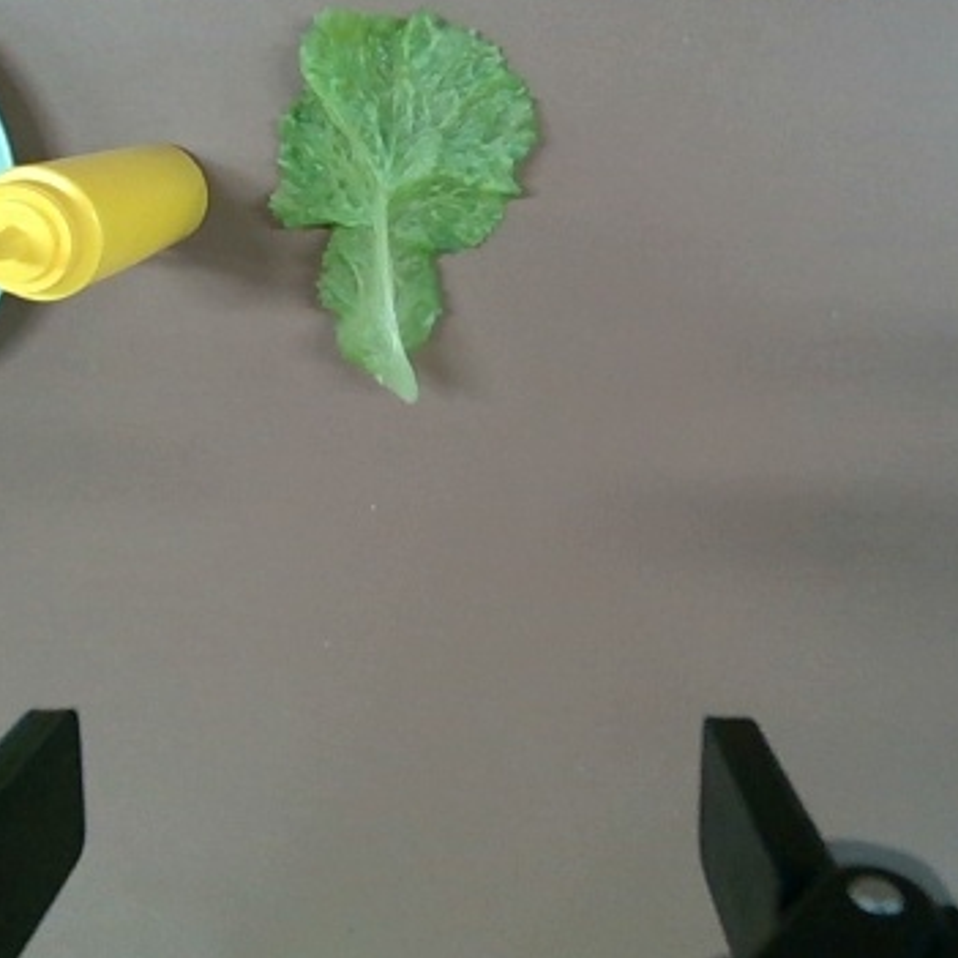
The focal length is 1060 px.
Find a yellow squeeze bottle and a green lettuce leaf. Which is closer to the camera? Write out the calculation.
Yellow squeeze bottle: at (55, 227), depth ~ 35.8 cm
Green lettuce leaf: at (413, 121), depth ~ 47.3 cm
Comparison: 35.8 < 47.3
Answer: yellow squeeze bottle
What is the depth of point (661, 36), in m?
0.470
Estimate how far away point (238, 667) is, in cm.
56.5
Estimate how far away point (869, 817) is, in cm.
56.3
